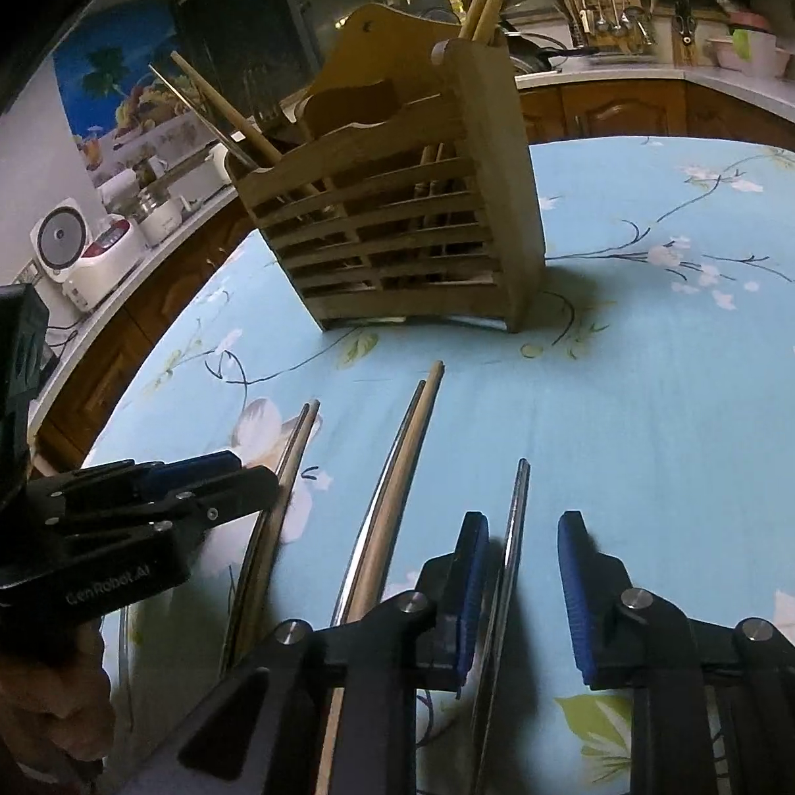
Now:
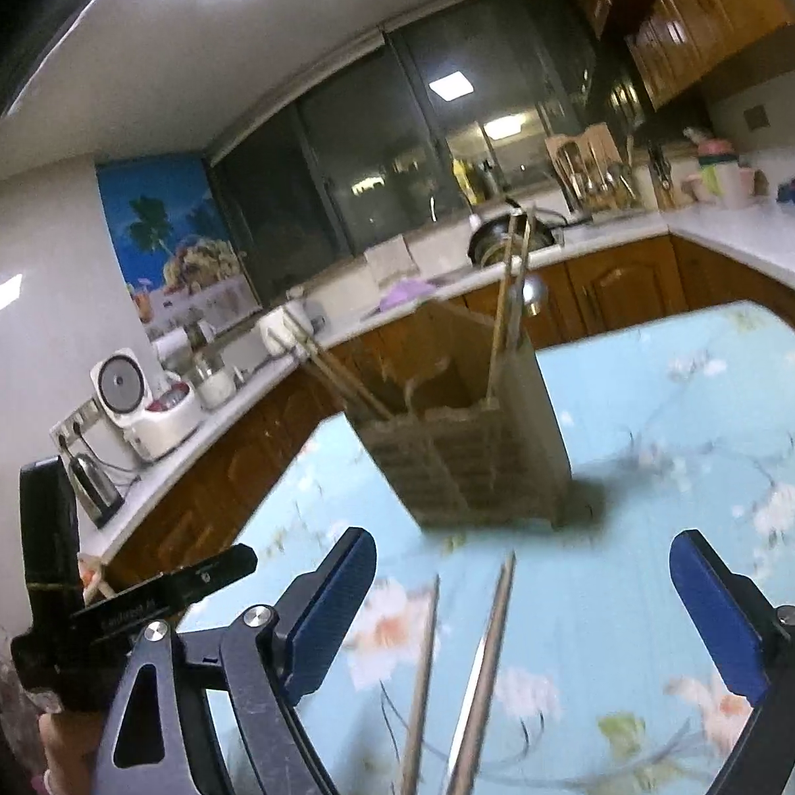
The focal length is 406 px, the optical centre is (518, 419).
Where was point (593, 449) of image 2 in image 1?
[579, 243]
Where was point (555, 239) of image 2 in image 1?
[551, 65]
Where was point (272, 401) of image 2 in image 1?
[216, 227]
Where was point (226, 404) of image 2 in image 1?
[169, 236]
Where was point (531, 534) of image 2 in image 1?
[476, 339]
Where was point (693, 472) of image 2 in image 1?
[732, 285]
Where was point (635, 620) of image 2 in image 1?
[646, 505]
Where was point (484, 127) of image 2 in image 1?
out of view
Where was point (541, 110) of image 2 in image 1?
out of view
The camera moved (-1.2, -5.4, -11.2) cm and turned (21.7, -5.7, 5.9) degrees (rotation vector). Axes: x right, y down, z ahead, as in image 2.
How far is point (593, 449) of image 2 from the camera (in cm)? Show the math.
Match in image 1: (579, 243)
Lens distortion: too large to triangulate
Depth: about 37.5 cm
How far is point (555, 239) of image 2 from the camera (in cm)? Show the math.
Match in image 1: (551, 65)
Lens distortion: too large to triangulate
Depth: about 132.1 cm
